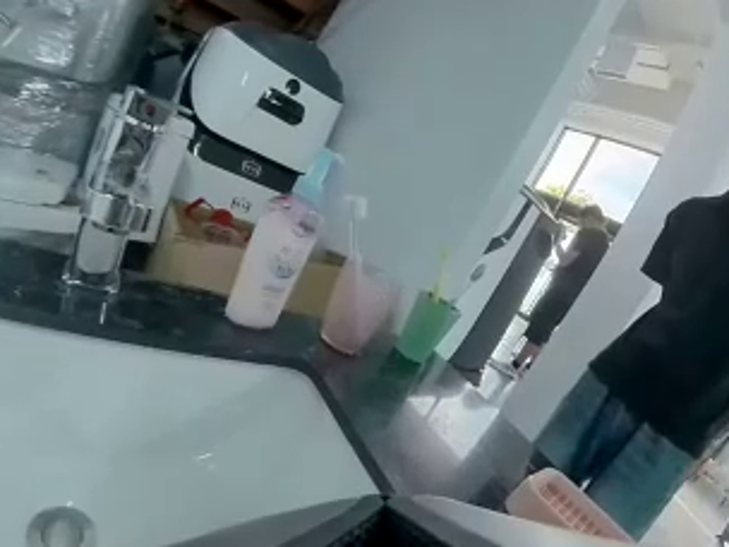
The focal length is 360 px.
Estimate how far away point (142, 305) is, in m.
0.299
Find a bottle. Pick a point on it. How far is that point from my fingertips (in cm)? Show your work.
Where the fingertips would meet: at (406, 484), depth ≈ 11.0 cm
Bottle: at (284, 241), depth ≈ 33.3 cm
Ahead = object depth − fingertip depth = 33.3 − 11.0 = 22.3 cm
Right of the fingertips ≈ -10.0 cm
Down from the fingertips ≈ -12.7 cm
Total distance = √(ahead² + right² + down²) = √(22.3² + (-10.0)² + (-12.7)²) = 27.5 cm
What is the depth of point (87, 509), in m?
0.244
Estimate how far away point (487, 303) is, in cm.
146.9
